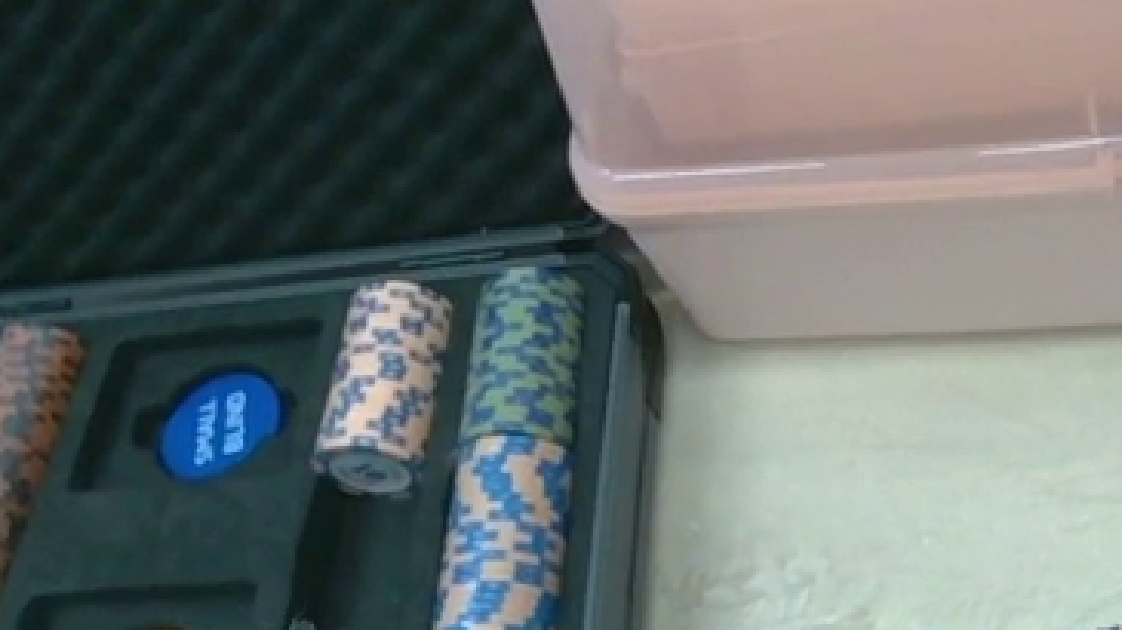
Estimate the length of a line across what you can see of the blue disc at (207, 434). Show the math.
Real size ≈ 4.9 cm
Edges: (167, 469), (268, 383)
Size in pixels = √((268 - 167)² + (469 - 383)²) = 133 px
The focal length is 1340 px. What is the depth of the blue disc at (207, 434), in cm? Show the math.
Depth = focal length · real size / size in pixels = 1340 · 4.9 / 133 = 49.4 cm
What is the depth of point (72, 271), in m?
0.549
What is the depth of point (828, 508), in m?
0.474
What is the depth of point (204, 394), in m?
0.521
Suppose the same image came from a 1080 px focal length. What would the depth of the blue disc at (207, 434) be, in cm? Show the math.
Depth = focal length · real size / size in pixels = 1080 · 4.9 / 133 = 39.8 cm
